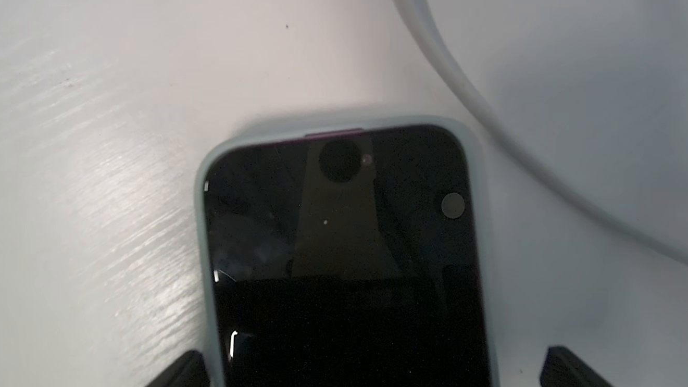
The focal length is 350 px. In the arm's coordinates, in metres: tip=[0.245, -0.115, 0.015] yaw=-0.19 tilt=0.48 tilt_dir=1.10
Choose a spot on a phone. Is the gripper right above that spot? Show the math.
Phone: at (349, 353)
Going straight down, the gripper lands at: (375, 352)
Gap right in the image ≈ -0.008 m
Gap up in the image ≈ 0.004 m
Image right, in the arm's axes = (cos(yaw), sin(yaw)) = (cos(-0.19), sin(-0.19)) = (0.982, -0.189)
Image up, in the arm's axes = (-sin(yaw), cos(yaw)) = (0.189, 0.982)
Move = gap right × image right + gap up × image up = -0.008 × (0.982, -0.189) + 0.004 × (0.189, 0.982) = (-0.007, 0.005) m
Target = tip + move = (0.245, -0.115) + (-0.007, 0.005) = (0.238, -0.110) m
Distance to move = √((-0.007)² + 0.005²) = 0.009 m
Lined up (within 0.02 m)? 0.009 < 0.02, so yes
